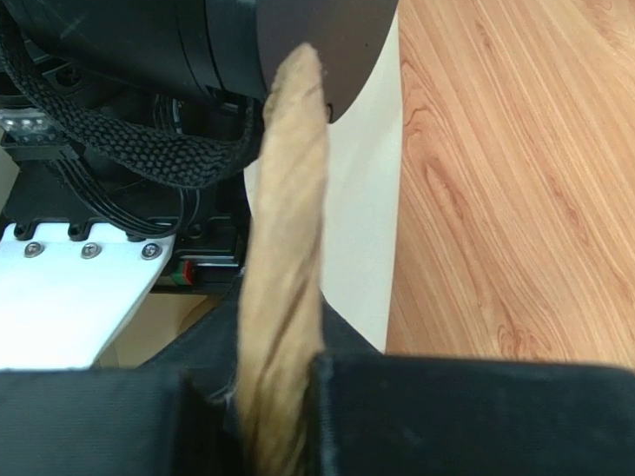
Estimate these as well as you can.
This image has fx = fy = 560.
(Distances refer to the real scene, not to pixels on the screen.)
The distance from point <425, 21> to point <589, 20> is 13cm.
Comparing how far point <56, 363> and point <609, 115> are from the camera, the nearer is point <56, 363>.
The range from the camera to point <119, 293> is 15cm.
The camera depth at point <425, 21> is 44cm.
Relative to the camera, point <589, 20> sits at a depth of 45cm.
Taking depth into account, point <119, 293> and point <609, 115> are 41cm apart.
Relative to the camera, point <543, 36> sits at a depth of 45cm.
